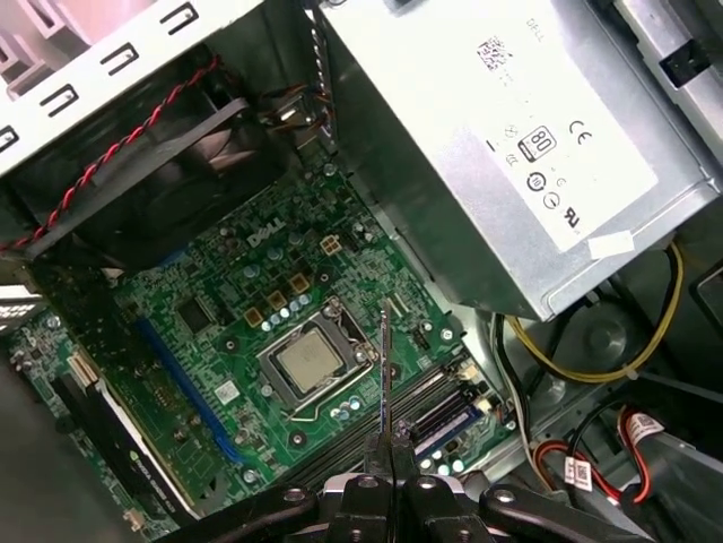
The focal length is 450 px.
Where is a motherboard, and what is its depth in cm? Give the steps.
Position in the image: (224, 361)
Edges: (77, 440), (427, 294)
Apparent span = √((427 - 77)² + (440 - 294)²) = 379 px
True span ≈ 24.7 cm
Depth = focal length · true span / apparent span = 450 · 24.7 / 379 = 29.3 cm
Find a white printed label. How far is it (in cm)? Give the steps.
Position in the image: (573, 164)
Edges: (482, 21), (607, 221)
Apparent span = √((607 - 482)² + (221 - 21)²) = 236 px
True span ≈ 8.1 cm
Depth = focal length · true span / apparent span = 450 · 8.1 / 236 = 15.4 cm
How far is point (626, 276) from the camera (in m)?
0.28
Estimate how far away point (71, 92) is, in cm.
13.4
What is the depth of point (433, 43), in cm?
15.3
